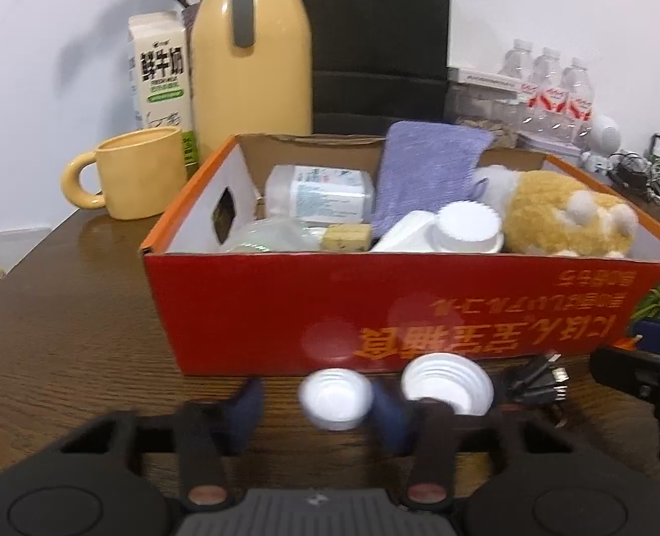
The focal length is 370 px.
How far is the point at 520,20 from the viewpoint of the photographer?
495 mm

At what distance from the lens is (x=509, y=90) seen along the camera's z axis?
1.412 ft

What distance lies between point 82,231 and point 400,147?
1.046 ft

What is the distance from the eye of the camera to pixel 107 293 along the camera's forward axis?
0.761 ft

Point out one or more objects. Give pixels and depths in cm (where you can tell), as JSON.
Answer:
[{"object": "black cable plug", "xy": [534, 385]}, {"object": "larger white cap", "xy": [446, 390], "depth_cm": 14.7}, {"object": "small white cap", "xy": [336, 398], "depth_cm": 15.1}, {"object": "red box", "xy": [421, 309], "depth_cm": 15.3}]

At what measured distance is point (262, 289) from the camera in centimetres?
14.2

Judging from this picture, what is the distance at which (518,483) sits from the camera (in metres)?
0.055

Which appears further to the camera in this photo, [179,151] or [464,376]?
[179,151]

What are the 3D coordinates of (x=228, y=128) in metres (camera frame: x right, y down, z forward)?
(-0.106, -0.150, 0.370)

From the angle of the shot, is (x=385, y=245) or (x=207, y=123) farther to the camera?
(x=207, y=123)

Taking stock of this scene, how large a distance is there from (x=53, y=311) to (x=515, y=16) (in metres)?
0.764

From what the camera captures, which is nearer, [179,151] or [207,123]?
[179,151]

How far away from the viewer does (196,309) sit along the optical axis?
0.146m

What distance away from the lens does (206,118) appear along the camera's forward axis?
37.4 cm

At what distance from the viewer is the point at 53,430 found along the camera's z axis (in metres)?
0.134

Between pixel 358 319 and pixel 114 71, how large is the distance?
27.00 inches

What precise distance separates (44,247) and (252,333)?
0.291 meters

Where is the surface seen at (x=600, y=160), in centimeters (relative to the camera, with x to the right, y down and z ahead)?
(52.6, -21.9, 57.1)
